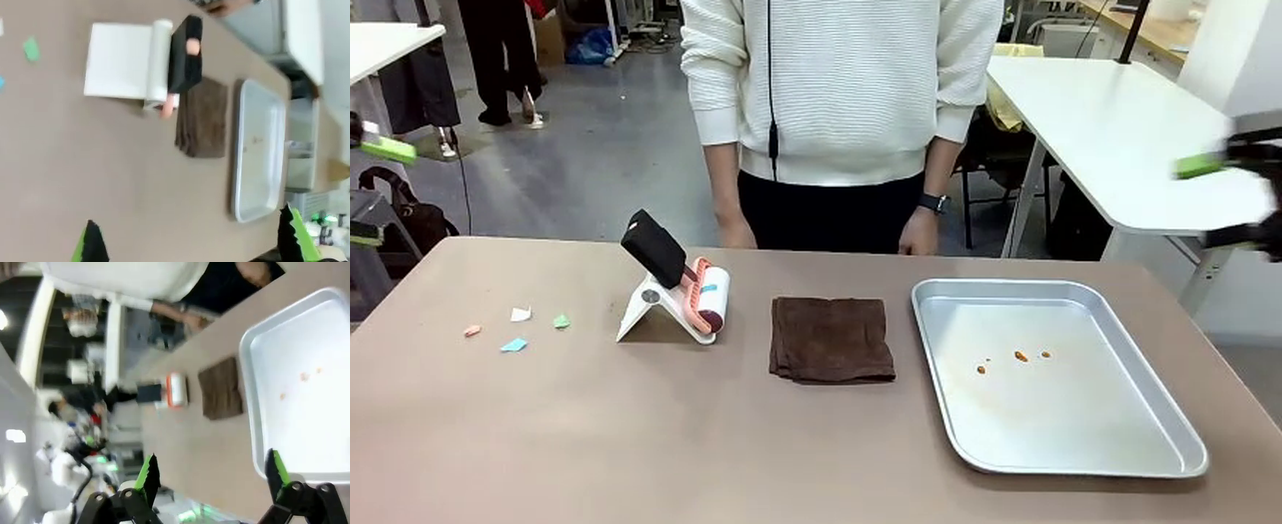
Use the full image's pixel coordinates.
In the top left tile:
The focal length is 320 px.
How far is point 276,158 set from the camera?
3.258ft

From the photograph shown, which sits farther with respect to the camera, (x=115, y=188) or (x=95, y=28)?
(x=115, y=188)

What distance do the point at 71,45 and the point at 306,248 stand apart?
381 mm

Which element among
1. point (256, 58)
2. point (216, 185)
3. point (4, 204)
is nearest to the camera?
point (4, 204)

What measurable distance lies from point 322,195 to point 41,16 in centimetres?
269.2

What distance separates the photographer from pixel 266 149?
0.948m

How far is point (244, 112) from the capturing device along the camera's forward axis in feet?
2.677

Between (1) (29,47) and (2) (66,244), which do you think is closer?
(1) (29,47)

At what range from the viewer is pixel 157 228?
1.792 ft

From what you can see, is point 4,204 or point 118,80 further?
point 118,80

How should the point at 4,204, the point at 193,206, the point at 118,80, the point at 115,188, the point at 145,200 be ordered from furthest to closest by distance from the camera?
the point at 193,206 > the point at 145,200 > the point at 115,188 > the point at 118,80 > the point at 4,204

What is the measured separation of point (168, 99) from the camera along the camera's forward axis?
45.1cm

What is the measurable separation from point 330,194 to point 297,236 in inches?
141.77

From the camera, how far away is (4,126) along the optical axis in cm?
32.9

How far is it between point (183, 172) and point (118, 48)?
282 mm

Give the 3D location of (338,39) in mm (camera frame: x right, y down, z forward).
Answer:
(1969, -1126, 3404)

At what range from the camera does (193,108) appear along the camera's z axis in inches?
24.00

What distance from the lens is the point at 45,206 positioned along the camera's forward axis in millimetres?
372

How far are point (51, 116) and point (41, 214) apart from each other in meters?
0.123

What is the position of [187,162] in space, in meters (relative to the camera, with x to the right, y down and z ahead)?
(0.023, 0.060, 0.614)

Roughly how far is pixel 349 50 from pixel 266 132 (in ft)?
11.289

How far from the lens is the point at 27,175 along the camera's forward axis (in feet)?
1.159

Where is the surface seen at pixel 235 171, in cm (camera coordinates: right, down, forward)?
(14.7, 9.9, 76.2)
